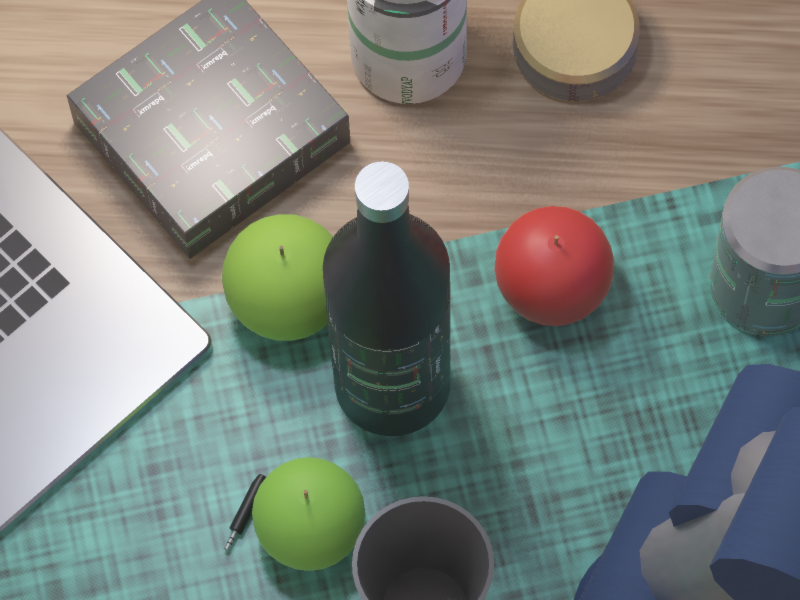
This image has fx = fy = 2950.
1. What's the depth of the bottle at pixel (388,309) in this frame in cm? A rough figure will do. Write numbers in words.
one hundred seventy-three centimetres
2. Looking at this photo, what's the depth of the plug at pixel (244,511) in cm? A rough figure will do. Write numbers in words.
one hundred eighty-nine centimetres
3. How far from the camera would you say the spot at pixel (60,178) is in cm? A rough figure will do. Write numbers in words.
one hundred ninety-nine centimetres
4. please estimate depth for the can at pixel (576,46)
Measure in cm. A rough figure will do. Write numbers in words.
one hundred ninety-eight centimetres
